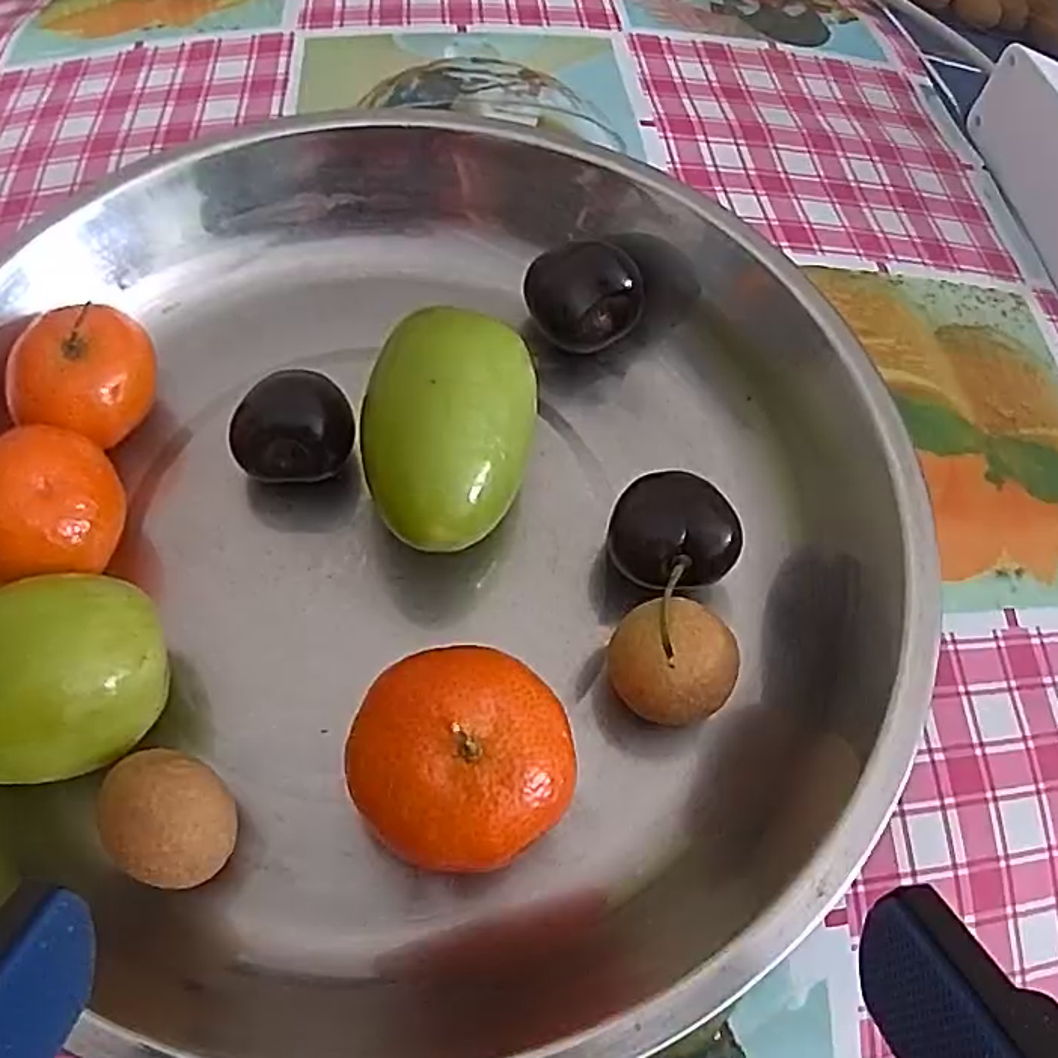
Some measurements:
Prompt: Is the right half of the image free of the part of the steel bowl @ (321, 984)?
Response: Yes.

Prompt: Which would use up more space in a suitcase: the green oval fruit @ (448, 413) or the steel bowl @ (321, 984)?
Response: The steel bowl.

